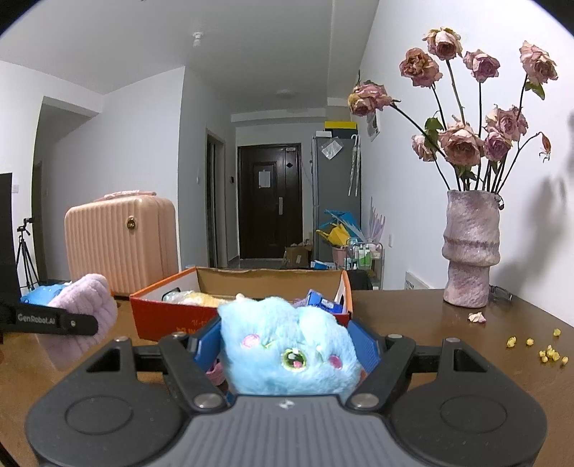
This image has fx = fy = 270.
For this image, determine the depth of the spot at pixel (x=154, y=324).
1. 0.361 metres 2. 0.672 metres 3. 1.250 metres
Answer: 1. 0.361 metres
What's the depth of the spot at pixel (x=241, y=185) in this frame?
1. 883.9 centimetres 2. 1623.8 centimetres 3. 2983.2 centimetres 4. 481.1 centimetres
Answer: 4. 481.1 centimetres
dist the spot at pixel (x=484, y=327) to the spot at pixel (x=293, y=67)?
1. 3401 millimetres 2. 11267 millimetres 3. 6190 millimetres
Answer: 1. 3401 millimetres
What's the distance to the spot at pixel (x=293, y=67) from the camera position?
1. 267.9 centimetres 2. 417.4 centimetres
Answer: 1. 267.9 centimetres
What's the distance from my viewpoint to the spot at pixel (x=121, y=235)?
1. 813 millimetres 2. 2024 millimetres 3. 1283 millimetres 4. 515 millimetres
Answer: 4. 515 millimetres
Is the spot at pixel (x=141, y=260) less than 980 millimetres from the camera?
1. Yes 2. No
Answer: 1. Yes
